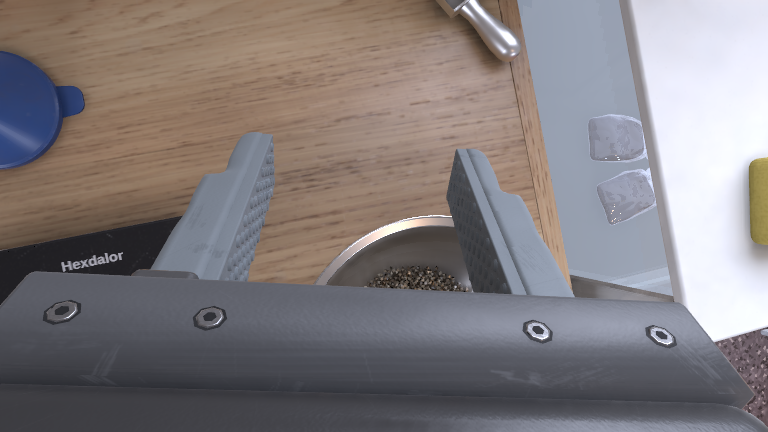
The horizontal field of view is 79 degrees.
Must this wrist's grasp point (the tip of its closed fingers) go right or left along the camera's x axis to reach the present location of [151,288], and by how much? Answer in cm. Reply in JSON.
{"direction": "left", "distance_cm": 2.9}

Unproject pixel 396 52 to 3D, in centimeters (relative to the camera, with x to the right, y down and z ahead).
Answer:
(1.0, -13.7, 39.1)

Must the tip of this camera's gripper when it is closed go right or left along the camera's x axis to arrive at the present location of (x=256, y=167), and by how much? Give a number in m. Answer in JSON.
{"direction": "left", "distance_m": 0.030}

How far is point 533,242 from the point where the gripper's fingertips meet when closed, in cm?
6.8

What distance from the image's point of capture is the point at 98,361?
62 mm

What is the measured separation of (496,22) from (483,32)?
0.041 feet

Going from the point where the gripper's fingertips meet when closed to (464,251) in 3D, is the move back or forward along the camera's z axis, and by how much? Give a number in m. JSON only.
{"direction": "back", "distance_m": 0.022}

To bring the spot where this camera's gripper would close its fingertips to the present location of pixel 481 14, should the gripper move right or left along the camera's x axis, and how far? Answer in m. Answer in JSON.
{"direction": "right", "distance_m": 0.086}

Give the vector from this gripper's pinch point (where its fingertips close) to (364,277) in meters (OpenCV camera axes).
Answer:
(-0.008, 0.065, 0.202)

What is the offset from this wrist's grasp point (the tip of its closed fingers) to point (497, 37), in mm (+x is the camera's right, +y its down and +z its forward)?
(99, -127, 216)

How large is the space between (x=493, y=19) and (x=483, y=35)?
0.046 feet

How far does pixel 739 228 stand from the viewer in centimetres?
35.4

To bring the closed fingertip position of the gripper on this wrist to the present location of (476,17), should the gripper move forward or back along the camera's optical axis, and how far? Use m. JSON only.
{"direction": "forward", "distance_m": 0.219}

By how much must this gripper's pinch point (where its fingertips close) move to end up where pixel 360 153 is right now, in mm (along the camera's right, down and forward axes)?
(-12, -34, 223)

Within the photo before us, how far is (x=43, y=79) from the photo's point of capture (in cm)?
33.8

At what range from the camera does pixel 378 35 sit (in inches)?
15.31

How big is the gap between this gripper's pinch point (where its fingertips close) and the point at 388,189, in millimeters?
227

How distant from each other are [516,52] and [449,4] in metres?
0.070

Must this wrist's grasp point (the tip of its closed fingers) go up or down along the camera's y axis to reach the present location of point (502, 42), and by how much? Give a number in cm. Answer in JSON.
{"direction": "up", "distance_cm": 12.3}

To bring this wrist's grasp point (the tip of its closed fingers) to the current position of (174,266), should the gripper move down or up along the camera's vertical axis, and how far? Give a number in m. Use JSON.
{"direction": "down", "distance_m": 0.027}
